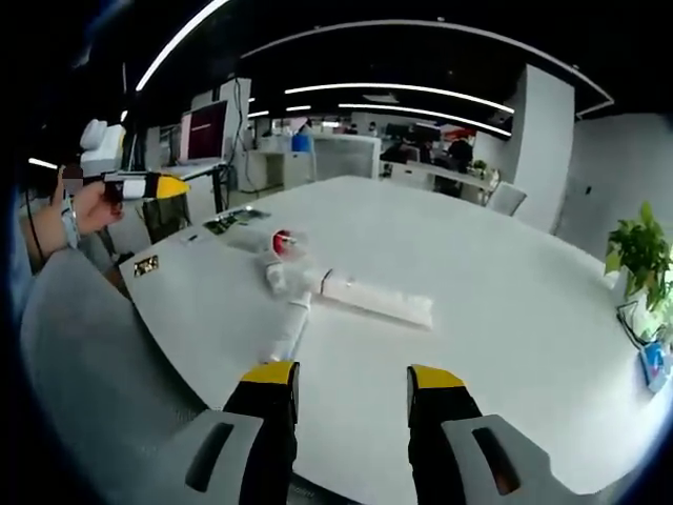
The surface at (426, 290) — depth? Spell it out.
thirty-four centimetres
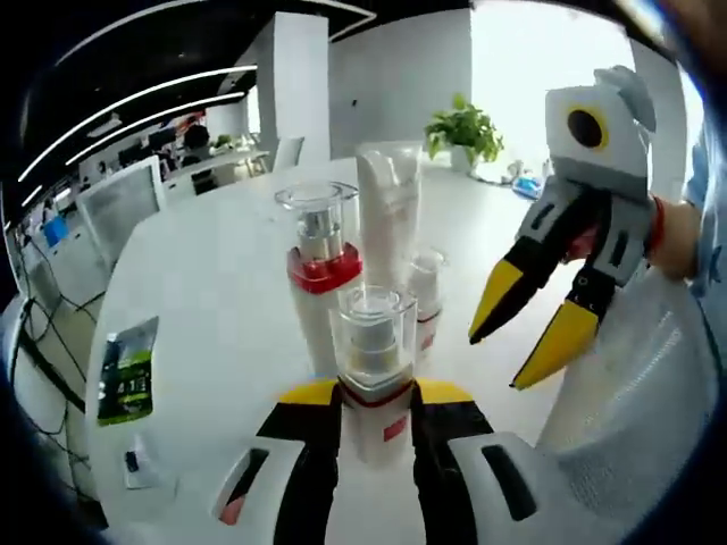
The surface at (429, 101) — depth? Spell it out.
two hundred twenty-five centimetres
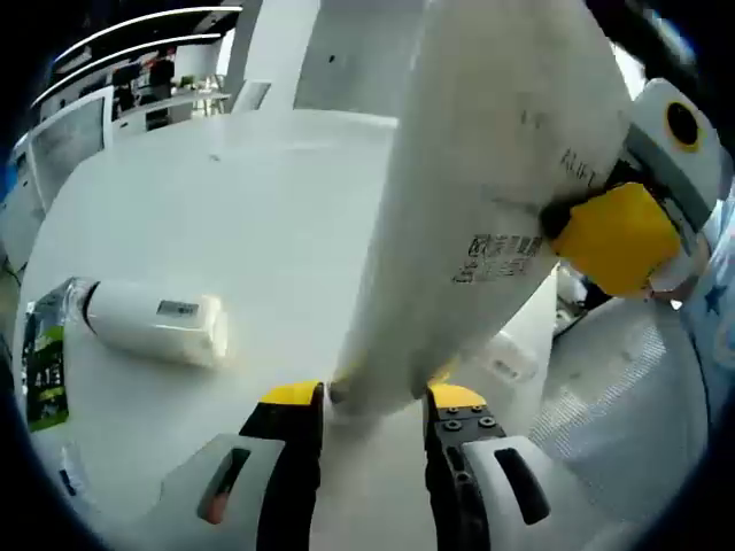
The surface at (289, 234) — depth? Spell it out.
twenty-five centimetres
